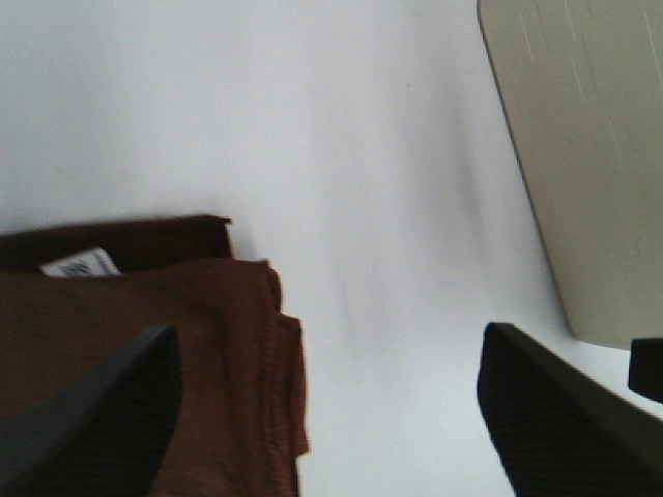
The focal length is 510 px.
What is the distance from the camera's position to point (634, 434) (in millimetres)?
74

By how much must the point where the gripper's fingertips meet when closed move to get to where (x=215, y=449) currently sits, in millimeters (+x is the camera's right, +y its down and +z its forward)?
(-50, 66, 105)

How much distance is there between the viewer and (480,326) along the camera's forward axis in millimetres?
368

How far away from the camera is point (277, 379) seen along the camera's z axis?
241 millimetres

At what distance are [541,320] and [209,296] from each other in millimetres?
279

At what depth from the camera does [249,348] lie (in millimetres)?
236

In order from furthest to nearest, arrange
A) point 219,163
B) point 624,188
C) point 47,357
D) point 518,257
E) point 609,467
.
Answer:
point 518,257 > point 624,188 > point 219,163 > point 47,357 > point 609,467

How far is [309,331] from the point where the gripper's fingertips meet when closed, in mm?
175

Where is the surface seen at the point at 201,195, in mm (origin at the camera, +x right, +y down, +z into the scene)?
(-68, -16, 270)

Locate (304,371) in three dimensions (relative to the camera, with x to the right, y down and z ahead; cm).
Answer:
(-1.3, 7.2, 25.3)

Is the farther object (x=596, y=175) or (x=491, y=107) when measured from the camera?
(x=491, y=107)

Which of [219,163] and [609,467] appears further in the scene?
[219,163]

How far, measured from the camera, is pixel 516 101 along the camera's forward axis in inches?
15.41

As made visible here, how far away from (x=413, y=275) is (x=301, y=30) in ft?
0.565

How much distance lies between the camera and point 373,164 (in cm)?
33.5

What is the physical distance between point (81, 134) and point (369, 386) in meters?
0.210

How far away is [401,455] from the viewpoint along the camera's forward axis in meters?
0.317

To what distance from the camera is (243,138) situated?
287mm

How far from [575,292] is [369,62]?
0.229 m

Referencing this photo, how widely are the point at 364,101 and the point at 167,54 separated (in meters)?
0.127

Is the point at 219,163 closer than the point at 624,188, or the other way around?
the point at 219,163

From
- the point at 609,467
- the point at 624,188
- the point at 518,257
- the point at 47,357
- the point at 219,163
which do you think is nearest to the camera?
the point at 609,467

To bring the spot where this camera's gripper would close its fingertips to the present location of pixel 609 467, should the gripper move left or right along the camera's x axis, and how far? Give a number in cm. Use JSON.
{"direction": "right", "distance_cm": 3.9}

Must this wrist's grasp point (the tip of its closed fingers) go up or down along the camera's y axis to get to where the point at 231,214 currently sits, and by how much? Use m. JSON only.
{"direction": "up", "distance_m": 0.038}

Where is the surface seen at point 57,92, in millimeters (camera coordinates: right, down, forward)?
(-126, -62, 239)

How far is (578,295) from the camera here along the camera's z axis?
0.386 m
